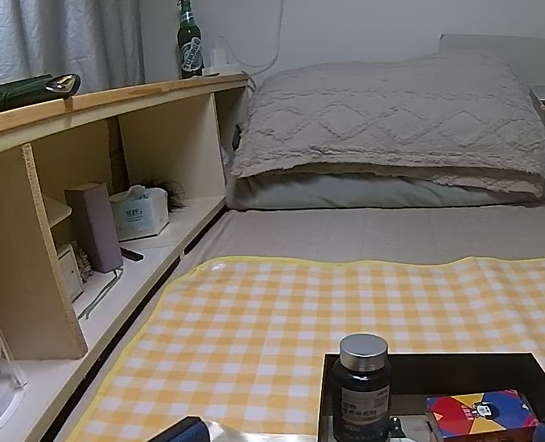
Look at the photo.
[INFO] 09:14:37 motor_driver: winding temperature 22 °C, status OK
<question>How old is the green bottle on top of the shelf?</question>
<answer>I can't tell from a photo.</answer>
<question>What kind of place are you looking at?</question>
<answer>It's a bedroom, with a bed next to a wooden shelf unit.</answer>
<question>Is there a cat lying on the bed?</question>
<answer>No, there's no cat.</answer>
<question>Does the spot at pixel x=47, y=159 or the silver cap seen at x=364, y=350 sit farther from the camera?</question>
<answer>The spot at pixel x=47, y=159</answer>
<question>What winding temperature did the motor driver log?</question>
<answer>22 °C</answer>
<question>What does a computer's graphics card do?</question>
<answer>It processes and renders the images that are shown on a display.</answer>
